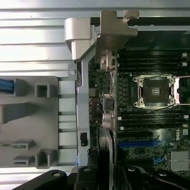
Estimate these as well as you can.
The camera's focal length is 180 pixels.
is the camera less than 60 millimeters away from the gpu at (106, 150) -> No
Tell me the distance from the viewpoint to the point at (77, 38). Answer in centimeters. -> 24.6 centimeters
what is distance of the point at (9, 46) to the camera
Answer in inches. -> 16.4 inches
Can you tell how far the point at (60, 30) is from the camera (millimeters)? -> 416 millimeters
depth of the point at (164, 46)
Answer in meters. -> 0.365 meters
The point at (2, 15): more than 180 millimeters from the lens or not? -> Yes
